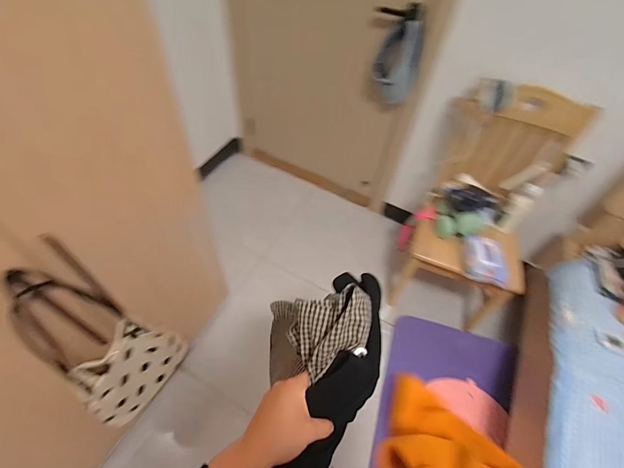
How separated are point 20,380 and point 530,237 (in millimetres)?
1829

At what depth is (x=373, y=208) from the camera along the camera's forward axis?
173.3 cm

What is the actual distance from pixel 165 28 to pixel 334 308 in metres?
1.455

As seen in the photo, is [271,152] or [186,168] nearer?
[186,168]

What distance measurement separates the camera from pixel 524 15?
137.4cm

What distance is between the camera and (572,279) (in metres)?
1.126

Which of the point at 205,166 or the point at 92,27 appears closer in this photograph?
the point at 92,27

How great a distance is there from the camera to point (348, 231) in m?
1.638

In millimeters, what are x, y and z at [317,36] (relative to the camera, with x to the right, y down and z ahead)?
(23, -844, 1404)

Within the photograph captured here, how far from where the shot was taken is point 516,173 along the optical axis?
1.267 metres

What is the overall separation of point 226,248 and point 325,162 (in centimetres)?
69.0

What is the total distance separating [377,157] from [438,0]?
64.3 centimetres

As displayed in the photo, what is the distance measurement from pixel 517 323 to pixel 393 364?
55.3cm

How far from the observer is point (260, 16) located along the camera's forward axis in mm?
1425

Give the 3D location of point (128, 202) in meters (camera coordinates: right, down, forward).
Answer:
(-0.424, -0.073, 0.761)

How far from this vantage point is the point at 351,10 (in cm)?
127.9

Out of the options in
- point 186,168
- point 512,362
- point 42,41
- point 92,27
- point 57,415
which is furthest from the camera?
point 512,362

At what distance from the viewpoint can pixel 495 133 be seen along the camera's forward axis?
1181 mm

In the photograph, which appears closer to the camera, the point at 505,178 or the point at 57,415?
the point at 57,415

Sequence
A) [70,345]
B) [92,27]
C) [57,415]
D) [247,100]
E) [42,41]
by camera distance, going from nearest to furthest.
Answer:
[42,41], [92,27], [70,345], [57,415], [247,100]

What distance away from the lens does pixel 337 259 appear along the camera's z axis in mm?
1596

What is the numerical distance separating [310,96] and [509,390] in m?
1.507

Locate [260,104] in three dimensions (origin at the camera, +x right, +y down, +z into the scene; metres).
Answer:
(-0.272, -0.679, 1.719)
